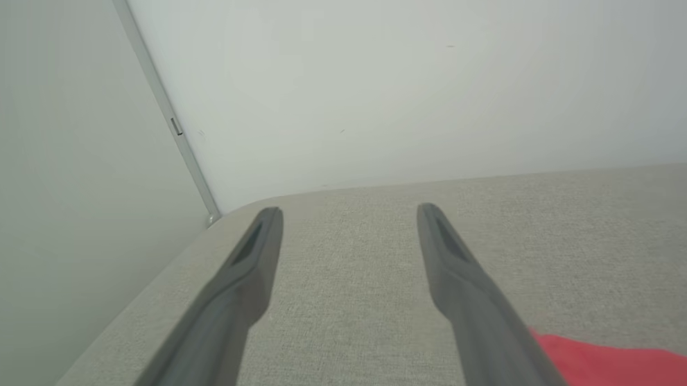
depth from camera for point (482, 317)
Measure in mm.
67 mm

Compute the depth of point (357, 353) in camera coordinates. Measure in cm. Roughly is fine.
24 cm

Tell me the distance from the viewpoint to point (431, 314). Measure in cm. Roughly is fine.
26 cm

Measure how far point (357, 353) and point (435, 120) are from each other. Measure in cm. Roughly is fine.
46 cm

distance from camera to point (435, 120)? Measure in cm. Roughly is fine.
60 cm

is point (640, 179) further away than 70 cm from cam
no

